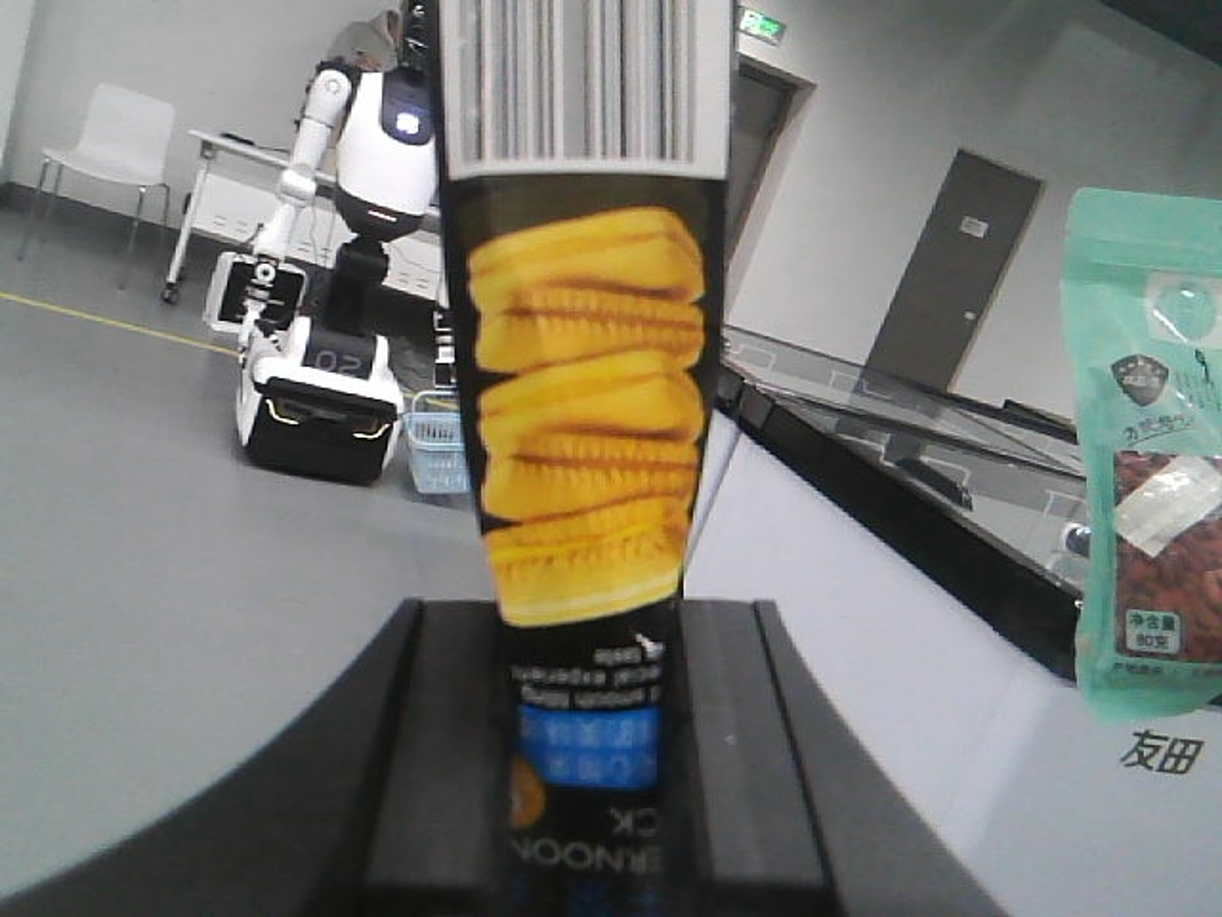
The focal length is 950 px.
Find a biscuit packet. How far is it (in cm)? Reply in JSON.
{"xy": [1142, 253], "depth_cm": 32.8}
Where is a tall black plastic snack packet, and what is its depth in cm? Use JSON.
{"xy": [583, 113], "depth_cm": 8.0}
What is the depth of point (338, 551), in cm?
238.0
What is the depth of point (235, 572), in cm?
212.6
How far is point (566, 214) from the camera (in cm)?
8.1
